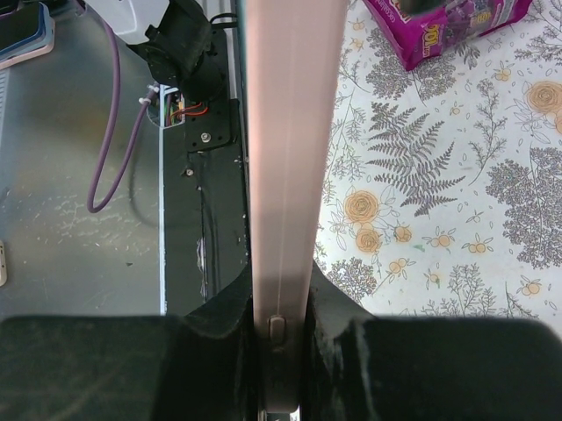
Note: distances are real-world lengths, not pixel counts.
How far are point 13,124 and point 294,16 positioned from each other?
0.772 meters

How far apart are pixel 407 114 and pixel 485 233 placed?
166 mm

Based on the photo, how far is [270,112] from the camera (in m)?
0.047

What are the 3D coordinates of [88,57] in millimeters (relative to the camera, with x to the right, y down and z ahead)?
(-348, -279, 604)

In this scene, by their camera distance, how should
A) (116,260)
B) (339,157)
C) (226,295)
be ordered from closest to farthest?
(226,295), (339,157), (116,260)

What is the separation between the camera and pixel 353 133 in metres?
0.434

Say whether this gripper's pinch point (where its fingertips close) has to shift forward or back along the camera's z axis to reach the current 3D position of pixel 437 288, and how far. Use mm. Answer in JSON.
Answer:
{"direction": "forward", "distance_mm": 219}

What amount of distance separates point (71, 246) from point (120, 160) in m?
0.150

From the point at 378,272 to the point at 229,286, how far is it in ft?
1.040

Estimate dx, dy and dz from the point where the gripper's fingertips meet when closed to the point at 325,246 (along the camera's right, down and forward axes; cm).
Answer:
(5.1, 1.9, 26.3)

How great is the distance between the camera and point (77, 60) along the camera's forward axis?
0.610 m

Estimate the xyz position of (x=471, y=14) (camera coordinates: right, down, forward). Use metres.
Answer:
(0.204, -0.218, 0.371)

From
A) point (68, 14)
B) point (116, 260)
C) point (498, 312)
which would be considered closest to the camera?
point (498, 312)

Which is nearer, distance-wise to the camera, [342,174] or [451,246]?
[451,246]

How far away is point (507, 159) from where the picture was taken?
37.7cm

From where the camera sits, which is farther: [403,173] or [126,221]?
[126,221]

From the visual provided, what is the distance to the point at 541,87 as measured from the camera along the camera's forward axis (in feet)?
1.261

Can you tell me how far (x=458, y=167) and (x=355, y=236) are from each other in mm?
141

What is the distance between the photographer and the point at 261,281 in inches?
2.83

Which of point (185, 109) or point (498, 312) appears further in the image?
point (185, 109)

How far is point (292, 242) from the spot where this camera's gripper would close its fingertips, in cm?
8.7

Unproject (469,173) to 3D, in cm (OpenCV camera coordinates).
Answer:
(20.9, -4.6, 38.5)

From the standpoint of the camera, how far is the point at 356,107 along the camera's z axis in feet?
1.447

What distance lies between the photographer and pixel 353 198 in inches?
16.37

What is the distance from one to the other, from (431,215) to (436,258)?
48mm

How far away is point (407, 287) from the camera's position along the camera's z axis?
377 millimetres

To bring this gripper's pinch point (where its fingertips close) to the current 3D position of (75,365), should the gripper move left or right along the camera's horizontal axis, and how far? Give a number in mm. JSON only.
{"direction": "left", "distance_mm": 18}
